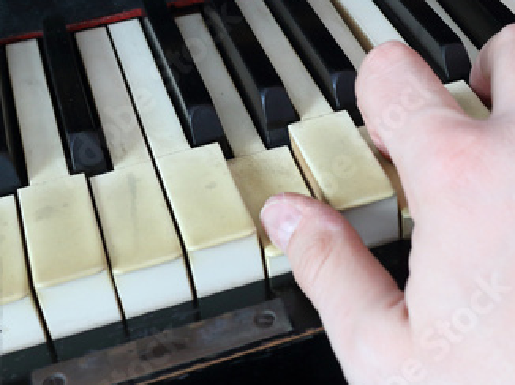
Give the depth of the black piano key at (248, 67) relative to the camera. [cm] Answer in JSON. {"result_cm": 55.1}
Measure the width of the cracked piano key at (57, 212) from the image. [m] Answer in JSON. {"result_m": 0.024}
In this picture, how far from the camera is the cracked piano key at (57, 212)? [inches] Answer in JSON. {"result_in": 19.2}
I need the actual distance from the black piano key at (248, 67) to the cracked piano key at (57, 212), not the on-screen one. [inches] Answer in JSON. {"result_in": 4.0}
